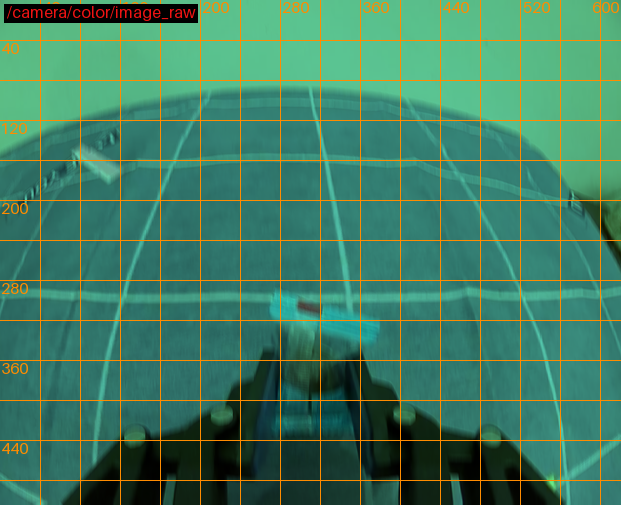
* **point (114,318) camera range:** 5.1 inches
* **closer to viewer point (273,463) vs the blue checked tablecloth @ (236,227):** Point (273,463)
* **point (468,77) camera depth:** 12.2 inches
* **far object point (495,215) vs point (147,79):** Point (147,79)
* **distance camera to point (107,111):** 12.2 inches
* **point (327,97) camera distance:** 12.6 inches
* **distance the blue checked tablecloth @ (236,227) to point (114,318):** 3.6 inches
